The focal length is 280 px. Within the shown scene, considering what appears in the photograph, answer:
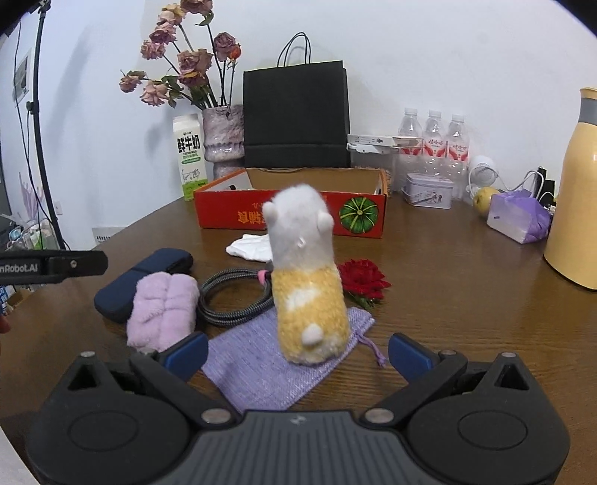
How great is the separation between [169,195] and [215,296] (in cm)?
76.6

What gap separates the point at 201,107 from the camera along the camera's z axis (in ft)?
1.990

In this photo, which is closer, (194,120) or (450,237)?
(450,237)

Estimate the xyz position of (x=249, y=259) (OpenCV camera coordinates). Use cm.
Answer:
(-6.6, -1.2, 36.4)

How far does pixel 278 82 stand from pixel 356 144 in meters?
0.235

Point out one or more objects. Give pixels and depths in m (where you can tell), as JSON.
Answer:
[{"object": "pear", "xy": [483, 198], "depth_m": 0.477}, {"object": "tin", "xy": [429, 190], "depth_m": 0.542}, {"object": "lilac tissue pack", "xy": [519, 216], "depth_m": 0.383}, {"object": "lilac drawstring pouch", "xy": [261, 369], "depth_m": 0.204}, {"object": "yellow flask", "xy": [578, 194]}, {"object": "red cardboard box", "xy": [239, 209], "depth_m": 0.447}]

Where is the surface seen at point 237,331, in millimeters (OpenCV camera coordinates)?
(-56, 56, 240)

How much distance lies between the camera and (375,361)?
0.690 feet

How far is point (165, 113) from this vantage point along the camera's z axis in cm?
74.5

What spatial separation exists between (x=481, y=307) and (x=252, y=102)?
0.630 metres

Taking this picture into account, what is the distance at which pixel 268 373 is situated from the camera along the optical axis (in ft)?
0.657

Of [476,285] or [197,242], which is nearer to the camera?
[476,285]

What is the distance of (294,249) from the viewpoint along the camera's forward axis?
19.9 cm

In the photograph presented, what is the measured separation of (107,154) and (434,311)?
1.235 meters

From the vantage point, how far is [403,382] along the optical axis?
189 mm

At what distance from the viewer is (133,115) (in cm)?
76.8

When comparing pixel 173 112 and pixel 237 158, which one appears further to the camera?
pixel 173 112

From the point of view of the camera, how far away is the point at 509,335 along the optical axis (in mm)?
214
